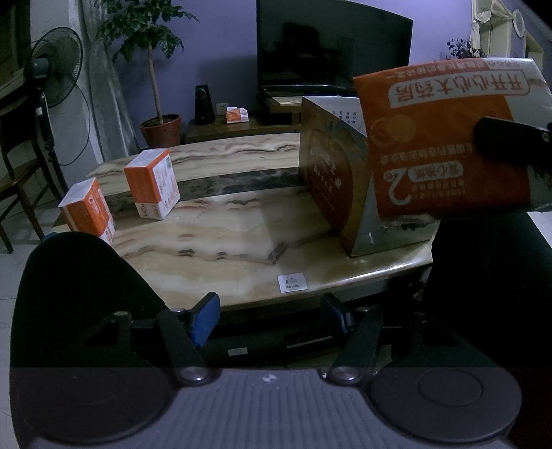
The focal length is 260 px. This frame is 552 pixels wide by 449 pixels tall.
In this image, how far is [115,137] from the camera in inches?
49.61

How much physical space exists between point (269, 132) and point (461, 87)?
1388 mm

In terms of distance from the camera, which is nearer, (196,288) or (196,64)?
(196,288)

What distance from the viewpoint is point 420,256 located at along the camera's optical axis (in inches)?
16.99

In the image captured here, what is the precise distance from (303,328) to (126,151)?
1453mm

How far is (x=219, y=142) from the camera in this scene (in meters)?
0.863

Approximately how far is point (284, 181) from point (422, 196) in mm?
544

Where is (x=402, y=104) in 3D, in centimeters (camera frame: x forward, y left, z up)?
(11.0, -7.2, 7.0)

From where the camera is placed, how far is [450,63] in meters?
0.089

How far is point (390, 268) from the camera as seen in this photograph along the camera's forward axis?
41.7cm

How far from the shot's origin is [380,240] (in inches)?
16.65

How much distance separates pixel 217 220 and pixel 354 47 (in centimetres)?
149.6

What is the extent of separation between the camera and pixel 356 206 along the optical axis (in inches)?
15.10

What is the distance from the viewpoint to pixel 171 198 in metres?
0.545

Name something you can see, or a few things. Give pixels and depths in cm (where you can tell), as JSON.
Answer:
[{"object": "marble-topped tea table", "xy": [214, 242], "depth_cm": 47.3}, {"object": "fan", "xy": [55, 69]}, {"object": "open cardboard box", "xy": [331, 180], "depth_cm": 45.6}, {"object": "orange tissue pack", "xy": [445, 145], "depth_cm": 9.9}]

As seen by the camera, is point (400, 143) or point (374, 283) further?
point (374, 283)

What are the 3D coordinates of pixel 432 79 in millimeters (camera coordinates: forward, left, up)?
(97, -89, 84)

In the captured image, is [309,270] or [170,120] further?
[170,120]
